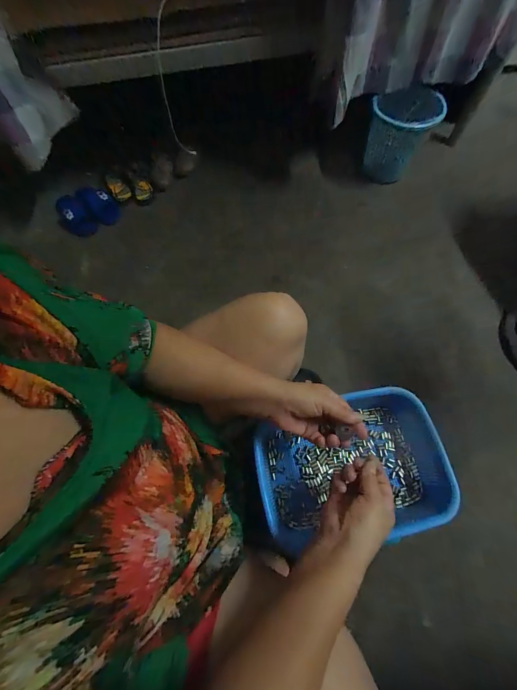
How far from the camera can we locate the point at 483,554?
711 millimetres

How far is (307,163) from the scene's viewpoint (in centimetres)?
109.0

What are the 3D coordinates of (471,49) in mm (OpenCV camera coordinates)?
(608, -846, 837)

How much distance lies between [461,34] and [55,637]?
1397 millimetres

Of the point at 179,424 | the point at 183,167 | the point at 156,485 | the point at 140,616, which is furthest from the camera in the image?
the point at 183,167

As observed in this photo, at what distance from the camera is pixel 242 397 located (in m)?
0.38

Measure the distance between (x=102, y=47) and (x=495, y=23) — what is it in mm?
1080

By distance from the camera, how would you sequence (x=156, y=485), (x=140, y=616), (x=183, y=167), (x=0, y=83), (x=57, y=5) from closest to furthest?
(x=140, y=616)
(x=156, y=485)
(x=57, y=5)
(x=0, y=83)
(x=183, y=167)

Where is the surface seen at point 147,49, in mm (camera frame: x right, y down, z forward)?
(-307, -817, 809)

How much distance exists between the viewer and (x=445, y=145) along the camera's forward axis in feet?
3.91

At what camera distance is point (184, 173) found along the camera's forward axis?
1.15 m

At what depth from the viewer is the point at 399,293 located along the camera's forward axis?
0.88 m

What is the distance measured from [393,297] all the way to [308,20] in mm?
712

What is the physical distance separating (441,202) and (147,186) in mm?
1168

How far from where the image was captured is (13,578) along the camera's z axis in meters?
0.16

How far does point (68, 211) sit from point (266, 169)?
0.79 metres

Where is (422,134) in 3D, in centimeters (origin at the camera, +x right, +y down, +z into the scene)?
(53.9, -69.2, 96.1)

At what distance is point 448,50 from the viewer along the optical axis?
83.6 centimetres

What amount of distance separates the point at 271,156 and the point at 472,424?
1.15 meters

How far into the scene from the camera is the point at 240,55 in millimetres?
832

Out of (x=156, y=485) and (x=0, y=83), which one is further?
(x=0, y=83)

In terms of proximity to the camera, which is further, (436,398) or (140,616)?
(436,398)

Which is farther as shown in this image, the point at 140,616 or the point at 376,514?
the point at 376,514
